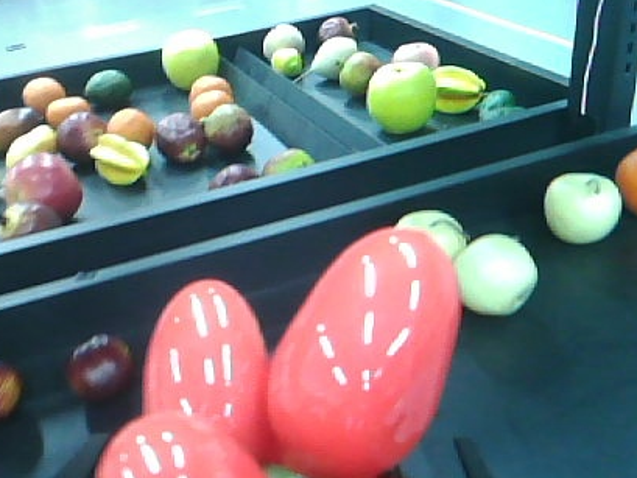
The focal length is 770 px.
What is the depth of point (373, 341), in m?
0.110
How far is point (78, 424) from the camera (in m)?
0.737
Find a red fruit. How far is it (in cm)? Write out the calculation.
Location: (362, 357)
Edges: (291, 322), (443, 387)
Apparent size = √((443 − 291)² + (387 − 322)²) = 165 px
Actual size ≈ 2.5 cm
Distance = focal length × actual size / apparent size = 770 × 2.5 / 165 = 11.7 cm
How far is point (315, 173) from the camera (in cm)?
98.7
